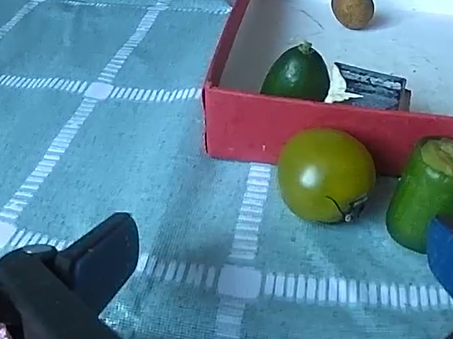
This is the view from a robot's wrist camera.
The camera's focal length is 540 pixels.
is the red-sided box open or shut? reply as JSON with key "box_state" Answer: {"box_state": "open"}
Before the grasp: does the green tomato @ (326,175) fit within a 2 centimetres grip aperture? True or false? Answer: False
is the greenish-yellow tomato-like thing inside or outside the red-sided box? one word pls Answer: outside
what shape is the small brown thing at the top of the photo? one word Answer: round
Which object lies further away from the lens, the small brown fruit @ (351,6) or the green cut cylinder @ (438,193)? Answer: The small brown fruit
